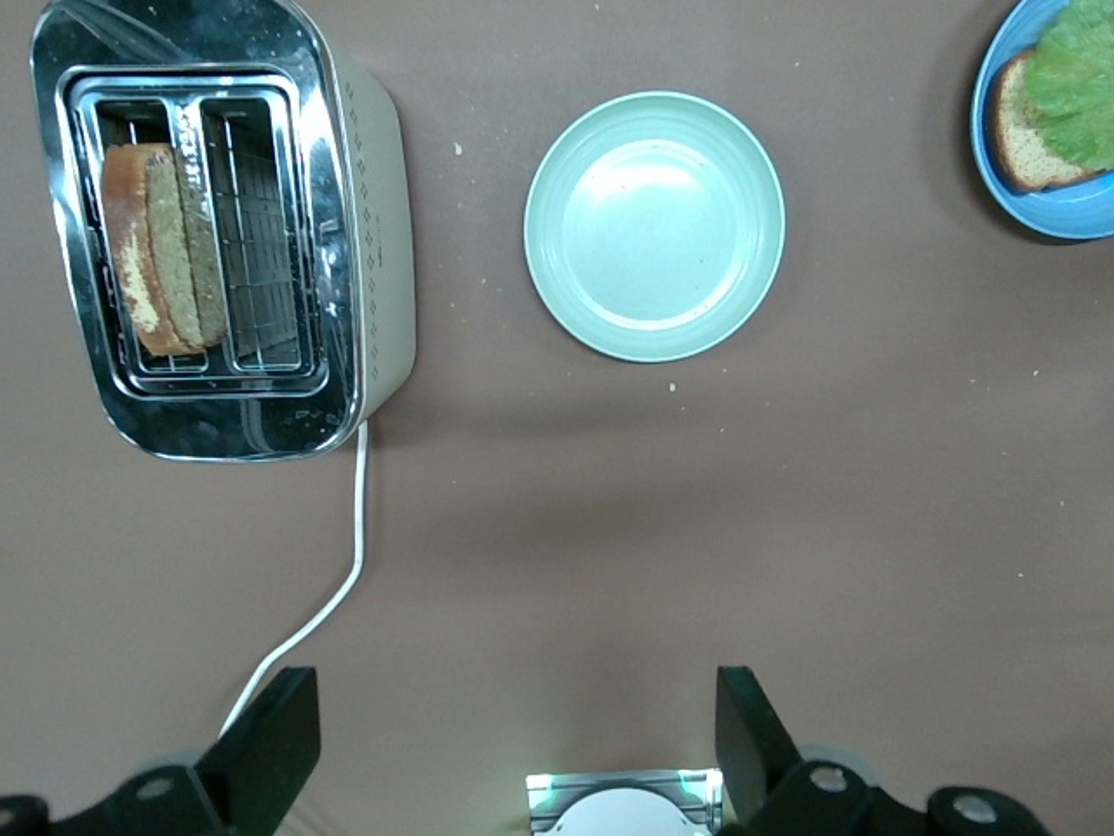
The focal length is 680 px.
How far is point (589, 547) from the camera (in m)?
0.60
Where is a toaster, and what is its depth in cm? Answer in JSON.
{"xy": [284, 134], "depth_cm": 34.2}
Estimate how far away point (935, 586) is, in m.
0.62
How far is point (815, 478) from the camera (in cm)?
59.0
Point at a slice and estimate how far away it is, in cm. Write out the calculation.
Pixel: (161, 234)
Edge pixels: (142, 145), (184, 353)
Apparent size = sqrt((184 - 142)^2 + (353 - 145)^2) = 212 px
True size: about 9.9 cm
Depth = focal length * true size / apparent size = 680 * 9.9 / 212 = 31.8 cm
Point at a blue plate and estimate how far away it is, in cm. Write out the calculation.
Pixel: (655, 208)
Edge pixels: (654, 93), (654, 361)
Apparent size = 361 - 93 = 268 px
True size: about 19.8 cm
Depth = focal length * true size / apparent size = 680 * 19.8 / 268 = 50.2 cm
